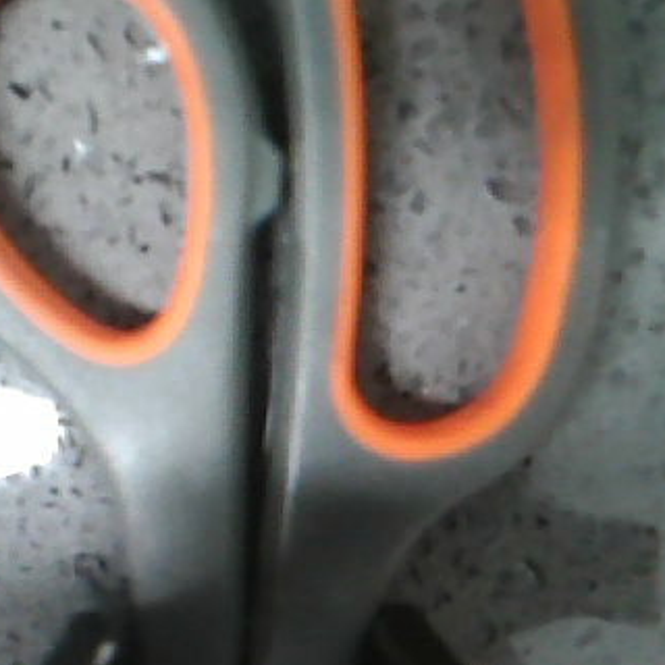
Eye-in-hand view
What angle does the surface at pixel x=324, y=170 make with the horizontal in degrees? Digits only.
13

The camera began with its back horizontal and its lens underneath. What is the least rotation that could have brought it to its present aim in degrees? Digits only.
7

